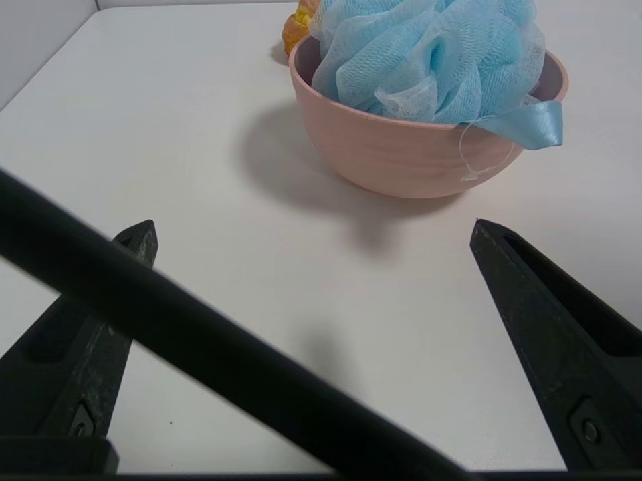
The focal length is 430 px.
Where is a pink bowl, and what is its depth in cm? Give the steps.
Position in the image: (397, 155)
Edge pixels: (295, 90), (476, 185)
Size in pixels = sqrt((476 - 295)^2 + (185 - 90)^2) = 204 px
Actual size ≈ 10.6 cm
Depth = focal length * actual size / size in pixels = 430 * 10.6 / 204 = 22.3 cm
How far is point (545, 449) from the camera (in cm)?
16.6
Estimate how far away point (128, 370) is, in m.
0.20
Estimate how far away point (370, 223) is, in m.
0.26
